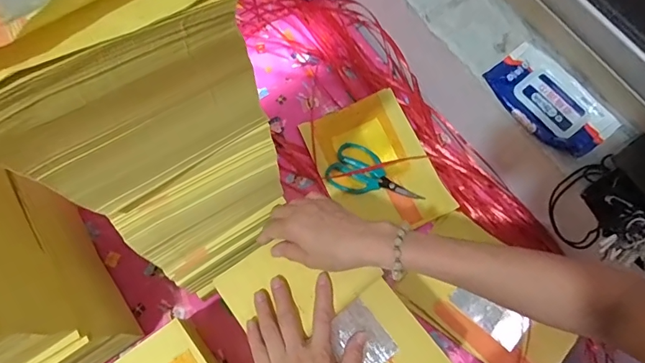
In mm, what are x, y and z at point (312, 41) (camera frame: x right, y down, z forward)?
(-17, -251, 786)

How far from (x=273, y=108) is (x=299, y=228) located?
0.346 metres

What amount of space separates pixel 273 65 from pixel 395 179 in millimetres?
292

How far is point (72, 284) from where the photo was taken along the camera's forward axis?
48.0 cm

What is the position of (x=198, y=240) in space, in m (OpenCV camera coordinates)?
(-0.134, 0.064, 0.474)

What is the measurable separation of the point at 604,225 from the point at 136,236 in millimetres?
537

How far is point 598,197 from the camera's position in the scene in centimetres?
53.9

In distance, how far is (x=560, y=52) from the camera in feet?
2.000

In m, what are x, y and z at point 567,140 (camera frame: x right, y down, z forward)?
(0.316, -0.053, 0.567)

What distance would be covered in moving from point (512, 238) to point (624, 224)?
0.158 metres

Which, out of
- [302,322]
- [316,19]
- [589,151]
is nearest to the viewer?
[302,322]

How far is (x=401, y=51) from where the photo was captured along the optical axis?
752mm

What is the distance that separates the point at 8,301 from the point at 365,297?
333mm

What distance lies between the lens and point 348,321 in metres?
0.485

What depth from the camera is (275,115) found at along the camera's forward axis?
0.734 m

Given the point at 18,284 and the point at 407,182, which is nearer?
the point at 18,284

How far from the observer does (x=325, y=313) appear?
45.7cm

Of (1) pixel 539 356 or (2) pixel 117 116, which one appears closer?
(2) pixel 117 116

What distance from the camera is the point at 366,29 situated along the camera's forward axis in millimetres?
798

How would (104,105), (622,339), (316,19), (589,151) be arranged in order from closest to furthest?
1. (104,105)
2. (622,339)
3. (589,151)
4. (316,19)

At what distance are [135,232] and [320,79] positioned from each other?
0.454 meters

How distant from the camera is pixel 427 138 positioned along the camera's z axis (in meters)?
0.720

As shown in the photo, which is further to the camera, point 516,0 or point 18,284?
point 516,0
